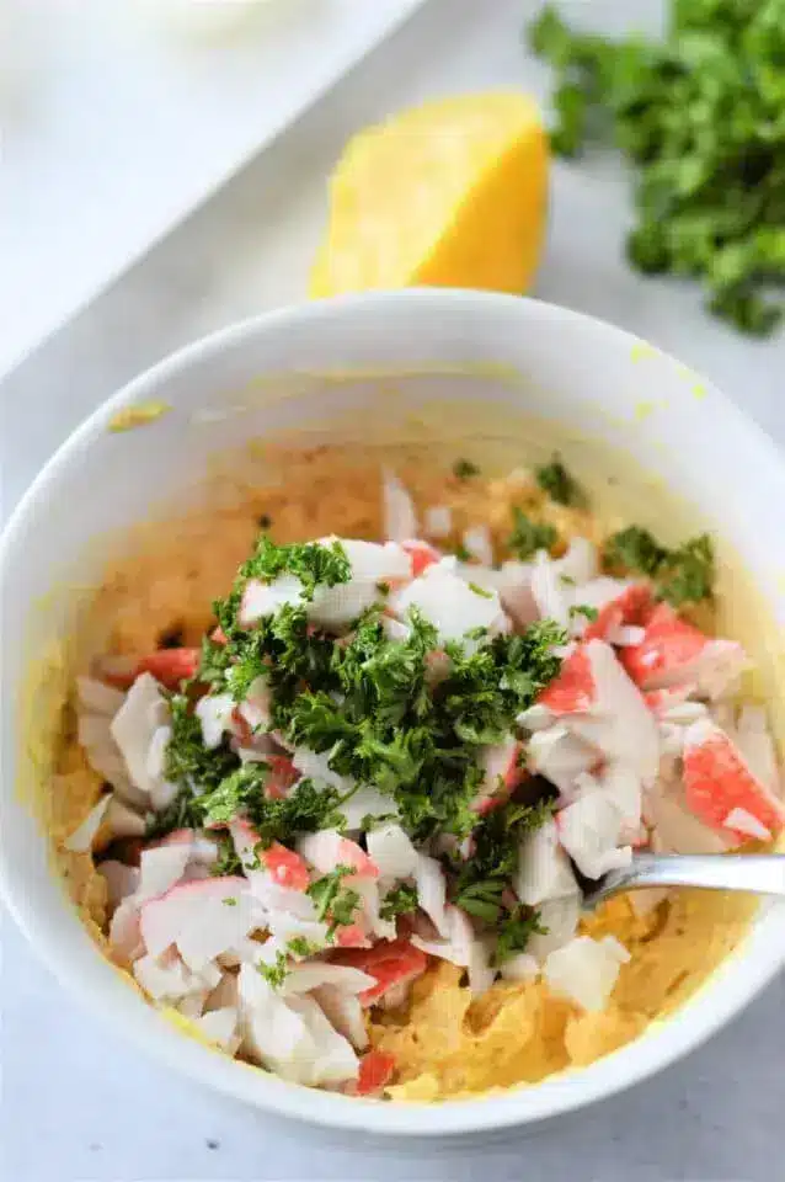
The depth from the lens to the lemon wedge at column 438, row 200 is 16 inches.
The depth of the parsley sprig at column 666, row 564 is 15 inches.
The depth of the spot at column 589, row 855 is 14 inches.
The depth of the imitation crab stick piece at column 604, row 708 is 14 inches.
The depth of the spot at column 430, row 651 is 14 inches.
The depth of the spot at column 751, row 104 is 18 inches.
